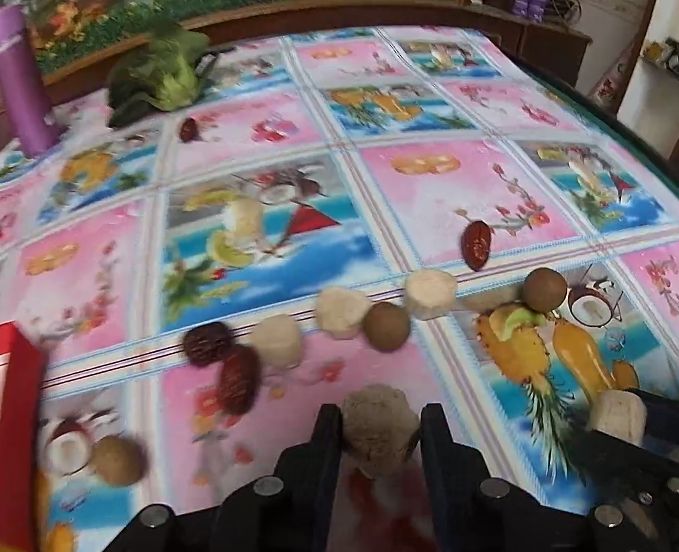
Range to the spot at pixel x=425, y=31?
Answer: Approx. 51.6 cm
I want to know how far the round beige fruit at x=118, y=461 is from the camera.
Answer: Approx. 11.9 cm
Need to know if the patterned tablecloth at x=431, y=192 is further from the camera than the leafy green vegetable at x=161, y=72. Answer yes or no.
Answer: No
